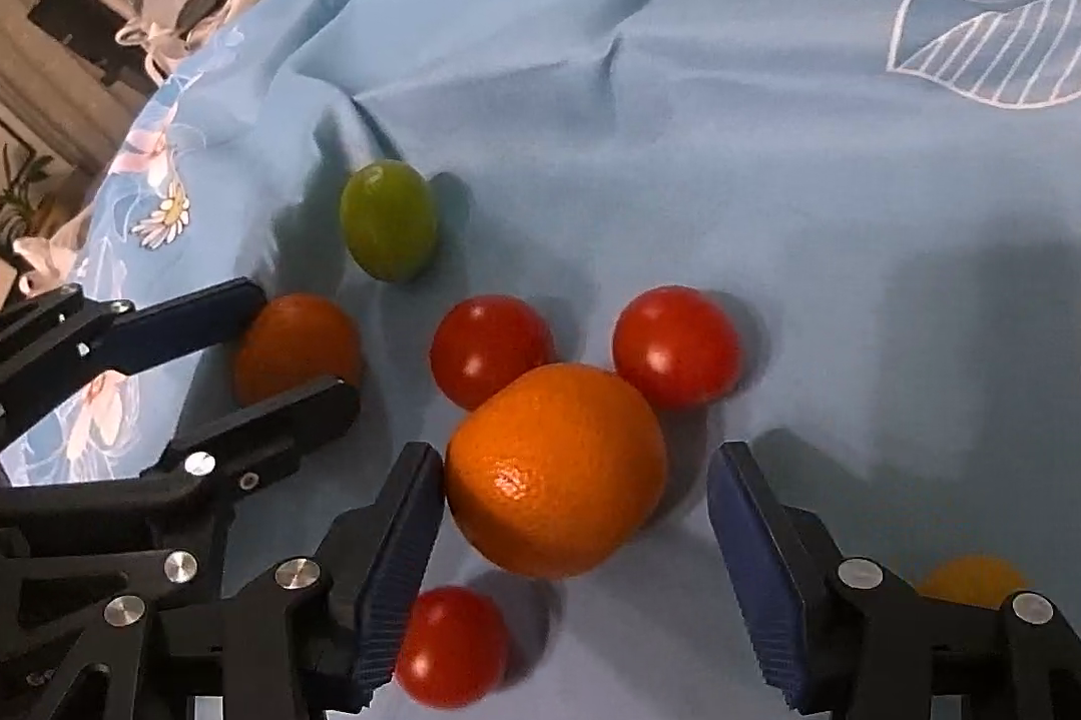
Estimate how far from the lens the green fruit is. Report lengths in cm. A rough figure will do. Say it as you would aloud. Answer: nineteen centimetres
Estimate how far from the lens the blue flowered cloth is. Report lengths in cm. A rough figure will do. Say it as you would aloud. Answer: thirteen centimetres
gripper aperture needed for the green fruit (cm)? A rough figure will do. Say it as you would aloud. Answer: three centimetres
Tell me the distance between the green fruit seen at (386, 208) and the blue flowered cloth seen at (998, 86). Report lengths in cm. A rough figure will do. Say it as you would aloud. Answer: eighteen centimetres
